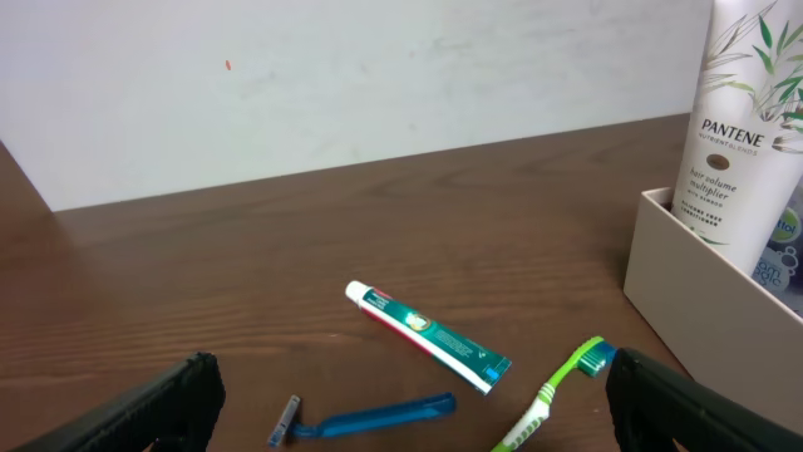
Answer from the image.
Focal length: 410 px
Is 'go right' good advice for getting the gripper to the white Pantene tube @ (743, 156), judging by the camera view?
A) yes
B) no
A)
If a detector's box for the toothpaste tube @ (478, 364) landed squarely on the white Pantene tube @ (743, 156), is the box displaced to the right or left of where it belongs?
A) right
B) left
A)
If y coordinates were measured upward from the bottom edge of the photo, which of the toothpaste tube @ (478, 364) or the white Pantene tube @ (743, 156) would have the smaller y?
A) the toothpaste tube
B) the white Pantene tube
A)
